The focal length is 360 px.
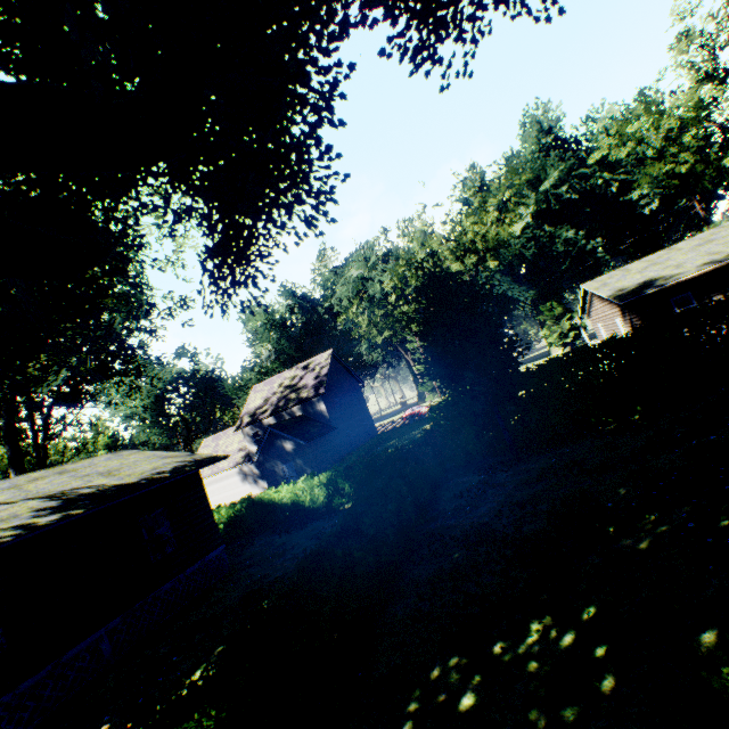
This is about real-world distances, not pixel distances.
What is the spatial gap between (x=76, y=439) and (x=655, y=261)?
77.1 m

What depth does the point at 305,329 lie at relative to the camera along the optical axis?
7850 centimetres

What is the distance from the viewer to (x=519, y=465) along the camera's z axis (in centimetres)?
1408

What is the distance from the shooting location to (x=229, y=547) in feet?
63.5

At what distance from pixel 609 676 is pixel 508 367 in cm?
1024

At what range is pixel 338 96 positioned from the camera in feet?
36.7

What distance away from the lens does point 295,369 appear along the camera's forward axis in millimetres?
40969

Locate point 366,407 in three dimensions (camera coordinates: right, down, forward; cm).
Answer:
(20, 510, 4350)

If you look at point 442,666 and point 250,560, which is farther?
point 250,560

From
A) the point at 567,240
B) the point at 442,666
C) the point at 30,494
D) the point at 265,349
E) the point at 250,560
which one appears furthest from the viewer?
the point at 265,349

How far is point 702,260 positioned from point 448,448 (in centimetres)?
1866

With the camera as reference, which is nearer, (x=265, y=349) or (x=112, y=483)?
(x=112, y=483)

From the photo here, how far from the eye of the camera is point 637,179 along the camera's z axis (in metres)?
56.0

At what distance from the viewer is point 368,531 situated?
28.2ft

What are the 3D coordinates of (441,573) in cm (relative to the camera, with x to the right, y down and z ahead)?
(181, 491, 856)

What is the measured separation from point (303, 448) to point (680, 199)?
73.9 m

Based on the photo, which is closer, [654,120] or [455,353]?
[455,353]

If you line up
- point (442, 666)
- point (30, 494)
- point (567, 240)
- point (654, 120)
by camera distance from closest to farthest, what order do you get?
point (442, 666), point (30, 494), point (654, 120), point (567, 240)

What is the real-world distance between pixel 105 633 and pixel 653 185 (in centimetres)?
7856

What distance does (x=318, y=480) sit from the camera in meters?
18.9

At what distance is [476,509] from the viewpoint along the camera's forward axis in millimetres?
11477

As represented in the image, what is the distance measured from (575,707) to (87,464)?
18.6 m

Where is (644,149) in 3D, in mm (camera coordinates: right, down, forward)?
(42747, -32822, 55719)
